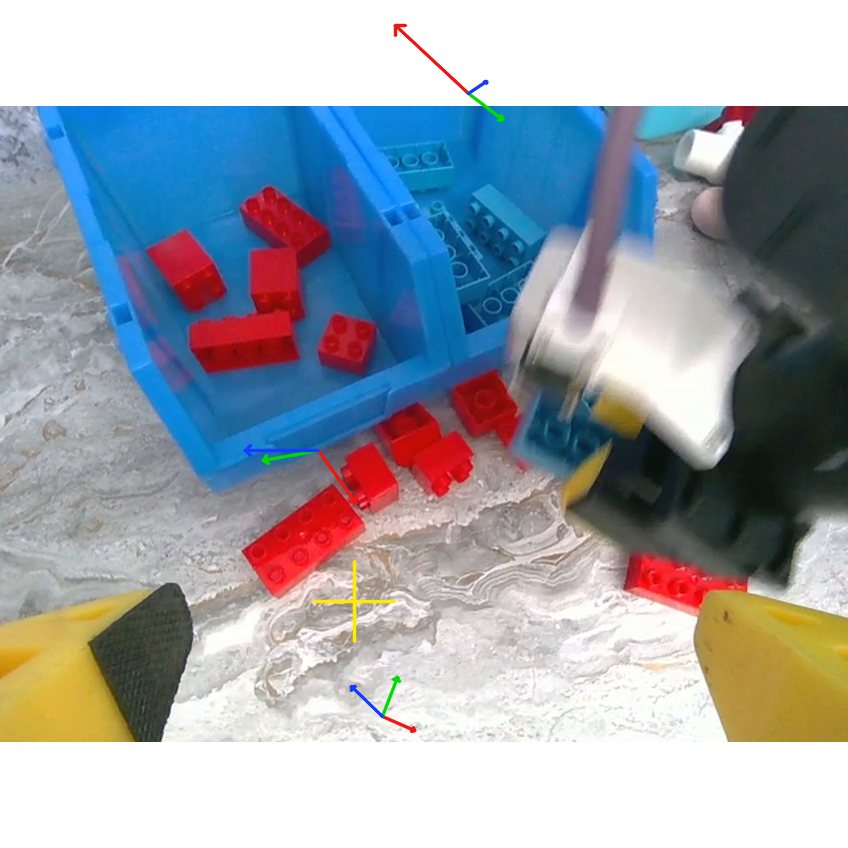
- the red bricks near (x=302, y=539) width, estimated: 3.4 cm
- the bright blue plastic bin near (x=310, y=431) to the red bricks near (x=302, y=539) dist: 6.2 cm
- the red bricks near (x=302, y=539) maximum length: 6.4 cm
